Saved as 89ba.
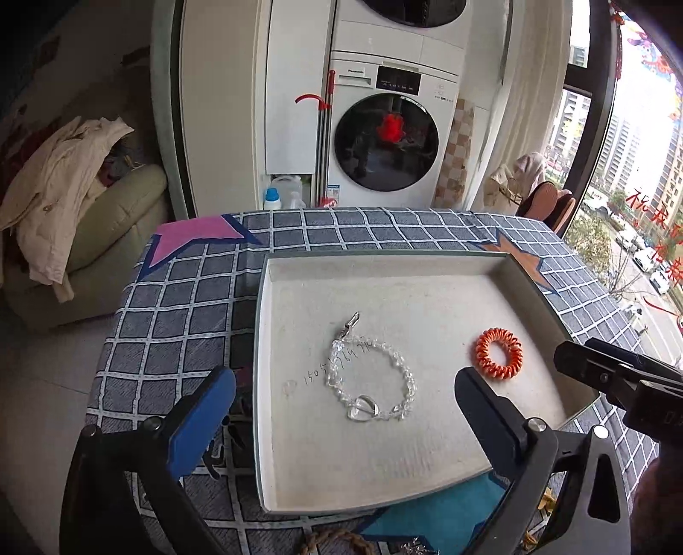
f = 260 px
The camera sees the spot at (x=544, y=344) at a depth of 9 inches.
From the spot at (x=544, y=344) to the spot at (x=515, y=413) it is 9 inches.
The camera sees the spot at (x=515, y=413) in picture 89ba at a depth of 3 inches.
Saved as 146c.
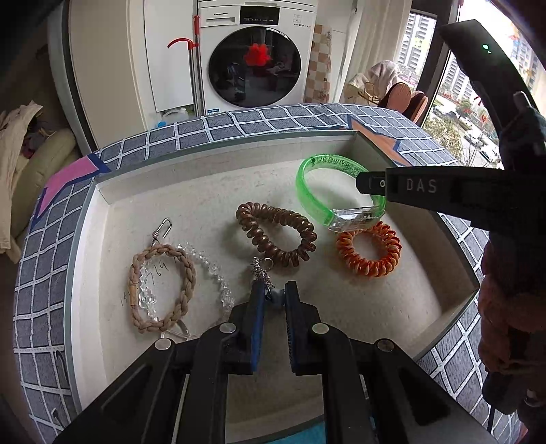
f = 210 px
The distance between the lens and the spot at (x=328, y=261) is 6 inches.
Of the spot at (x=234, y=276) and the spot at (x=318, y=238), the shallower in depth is the spot at (x=234, y=276).
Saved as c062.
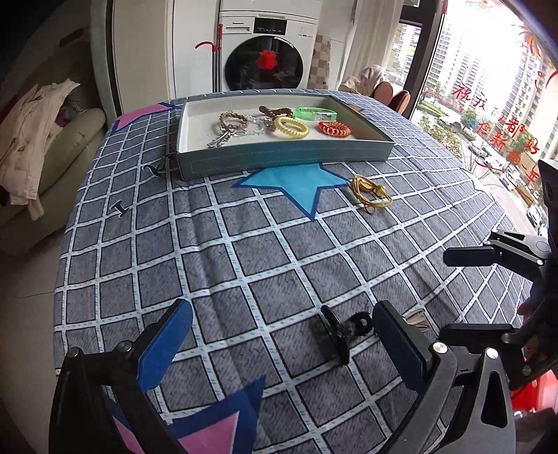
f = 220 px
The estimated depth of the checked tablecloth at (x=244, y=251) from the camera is 7 inches.
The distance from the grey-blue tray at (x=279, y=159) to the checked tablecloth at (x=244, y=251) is 5 inches.
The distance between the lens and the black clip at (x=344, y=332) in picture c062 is 5 inches.
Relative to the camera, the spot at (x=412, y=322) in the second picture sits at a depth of 5 inches.
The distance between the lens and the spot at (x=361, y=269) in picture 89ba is 10 inches.
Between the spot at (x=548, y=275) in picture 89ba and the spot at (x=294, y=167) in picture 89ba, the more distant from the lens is the spot at (x=294, y=167) in picture 89ba.
